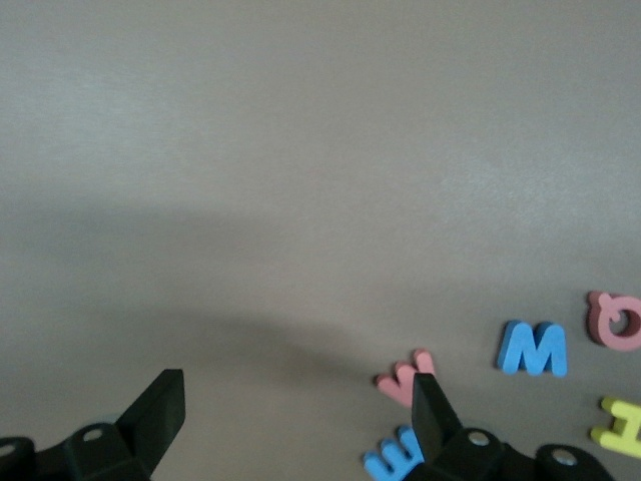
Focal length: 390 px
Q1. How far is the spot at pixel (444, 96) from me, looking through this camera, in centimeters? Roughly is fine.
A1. ~22cm

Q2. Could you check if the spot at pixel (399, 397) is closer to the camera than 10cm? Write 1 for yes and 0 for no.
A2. 0

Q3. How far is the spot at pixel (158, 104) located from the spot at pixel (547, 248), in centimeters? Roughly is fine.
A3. ~25cm

